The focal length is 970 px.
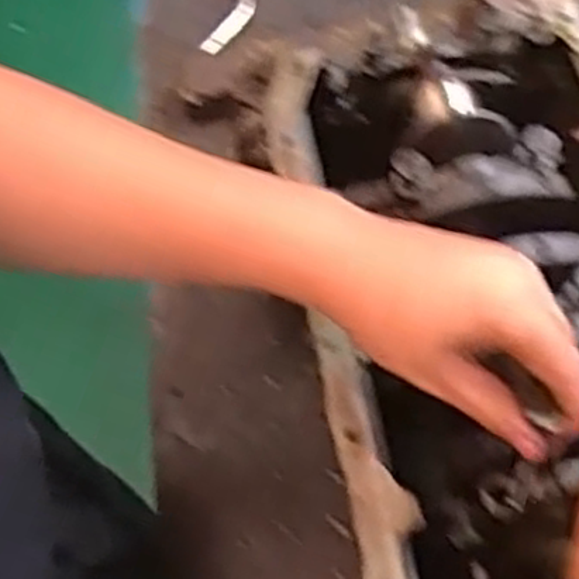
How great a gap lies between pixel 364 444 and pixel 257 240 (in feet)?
0.450

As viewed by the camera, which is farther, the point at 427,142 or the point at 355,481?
the point at 427,142

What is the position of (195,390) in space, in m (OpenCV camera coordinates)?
(-0.077, 0.082, 0.829)

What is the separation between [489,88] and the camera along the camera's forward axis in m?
0.603

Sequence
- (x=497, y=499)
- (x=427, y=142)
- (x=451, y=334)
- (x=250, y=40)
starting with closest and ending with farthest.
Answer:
(x=451, y=334), (x=497, y=499), (x=427, y=142), (x=250, y=40)

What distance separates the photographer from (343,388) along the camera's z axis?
1.735ft

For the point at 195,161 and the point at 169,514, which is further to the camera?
the point at 169,514

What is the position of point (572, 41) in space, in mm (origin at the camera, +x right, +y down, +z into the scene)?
(185, -161, 612)

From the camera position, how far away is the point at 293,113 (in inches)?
23.78

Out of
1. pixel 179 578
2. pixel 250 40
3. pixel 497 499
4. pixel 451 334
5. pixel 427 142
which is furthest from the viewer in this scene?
pixel 250 40

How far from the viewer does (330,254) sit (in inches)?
17.12

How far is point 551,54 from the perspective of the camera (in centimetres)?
63.0

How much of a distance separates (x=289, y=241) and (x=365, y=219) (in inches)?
1.48

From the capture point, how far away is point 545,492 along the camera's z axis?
19.62 inches

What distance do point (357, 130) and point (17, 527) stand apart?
0.346 meters

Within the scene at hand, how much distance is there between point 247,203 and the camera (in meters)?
0.442

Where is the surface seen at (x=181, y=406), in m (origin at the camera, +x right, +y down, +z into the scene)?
(-0.088, 0.095, 0.828)

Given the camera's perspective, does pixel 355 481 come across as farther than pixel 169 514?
No

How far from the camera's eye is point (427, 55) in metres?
0.607

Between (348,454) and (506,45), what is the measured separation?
0.921 feet

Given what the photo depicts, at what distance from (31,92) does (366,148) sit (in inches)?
10.01

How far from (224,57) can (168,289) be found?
254 mm

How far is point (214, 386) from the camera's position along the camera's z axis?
32.56 inches
